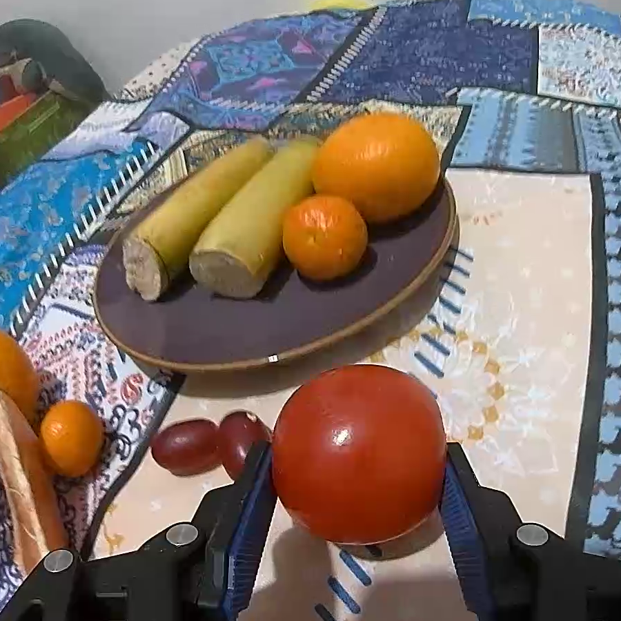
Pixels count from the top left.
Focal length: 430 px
Euclidean the dark brown round plate at (190,331)–the glossy round red tomato at (359,440) (inches): 5
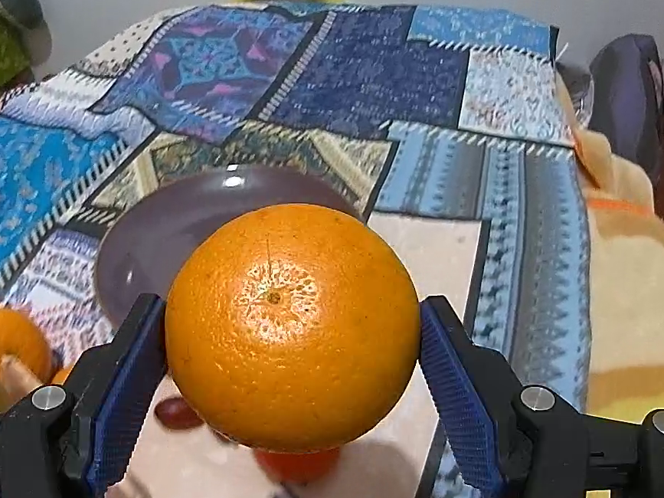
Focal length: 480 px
Euclidean the large round orange at (292,316)–the purple plate at (147,247) (inches): 11
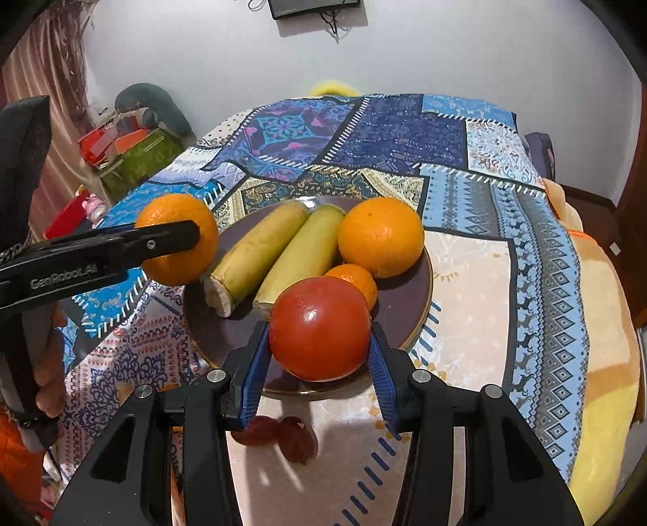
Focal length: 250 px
Euclidean the patterned patchwork cloth at (506,317)–the glossy round red tomato at (320,320) (inches): 6
